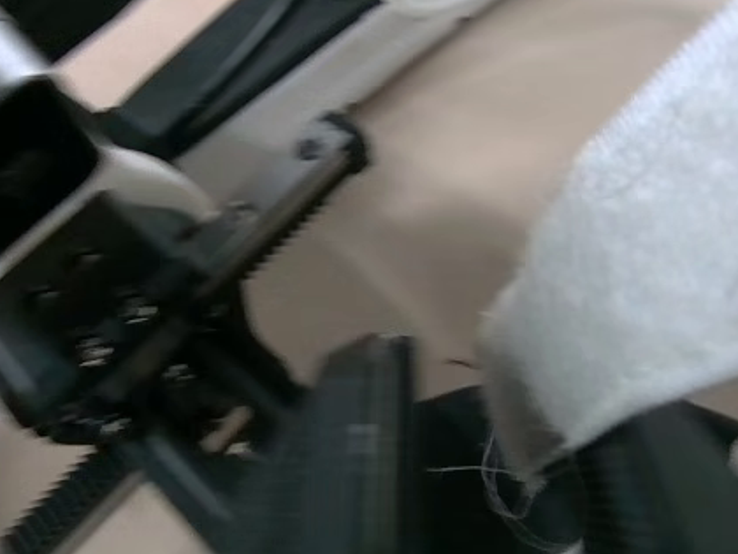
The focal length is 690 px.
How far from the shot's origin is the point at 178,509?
0.392 ft

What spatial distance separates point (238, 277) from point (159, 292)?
0.02 meters

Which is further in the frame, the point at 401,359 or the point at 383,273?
the point at 383,273

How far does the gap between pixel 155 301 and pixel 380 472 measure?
2.87 inches

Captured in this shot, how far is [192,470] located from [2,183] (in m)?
0.06

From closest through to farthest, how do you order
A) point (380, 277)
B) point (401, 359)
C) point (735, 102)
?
point (735, 102)
point (401, 359)
point (380, 277)

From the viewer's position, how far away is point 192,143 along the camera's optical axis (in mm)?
232

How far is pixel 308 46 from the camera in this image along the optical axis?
234mm

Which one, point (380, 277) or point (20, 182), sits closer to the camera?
point (20, 182)

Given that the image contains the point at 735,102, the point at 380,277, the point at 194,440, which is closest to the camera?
the point at 735,102

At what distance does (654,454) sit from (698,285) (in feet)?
0.05

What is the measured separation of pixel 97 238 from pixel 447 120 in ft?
0.46

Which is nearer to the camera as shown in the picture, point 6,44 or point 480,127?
point 6,44

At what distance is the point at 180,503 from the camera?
120 mm

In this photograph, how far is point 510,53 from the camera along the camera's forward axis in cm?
24.1

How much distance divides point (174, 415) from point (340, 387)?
68 millimetres

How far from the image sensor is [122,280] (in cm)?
12.5

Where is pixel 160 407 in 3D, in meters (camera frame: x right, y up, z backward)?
(-0.039, -0.024, -0.131)

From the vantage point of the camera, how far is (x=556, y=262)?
0.238 ft

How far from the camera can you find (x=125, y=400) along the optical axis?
12.5 centimetres

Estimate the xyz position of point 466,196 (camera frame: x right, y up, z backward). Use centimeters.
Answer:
(3.0, 2.4, -20.9)

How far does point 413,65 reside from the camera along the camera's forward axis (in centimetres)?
26.0

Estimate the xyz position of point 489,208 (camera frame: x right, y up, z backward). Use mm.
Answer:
(35, 20, -202)
